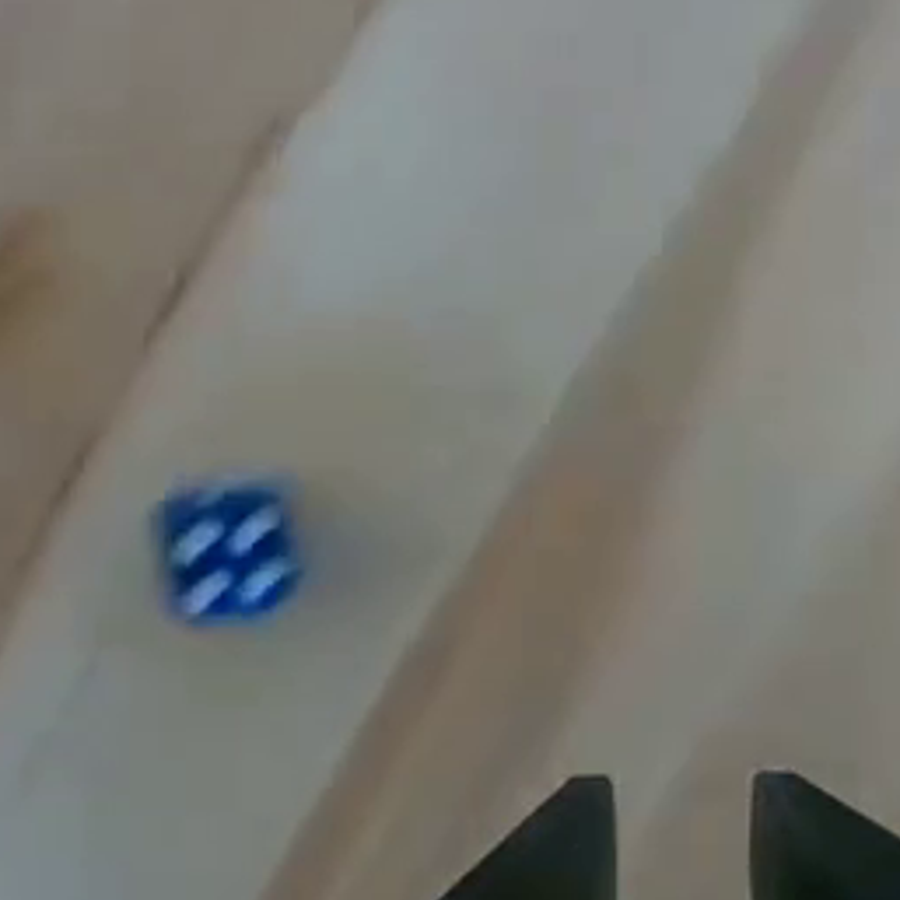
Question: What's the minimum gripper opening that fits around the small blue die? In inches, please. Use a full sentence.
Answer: In reality, the small blue die is 0.6 inches wide.

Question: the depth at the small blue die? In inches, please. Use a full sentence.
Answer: The estimated depth of the small blue die from the camera is 5.4 inches.

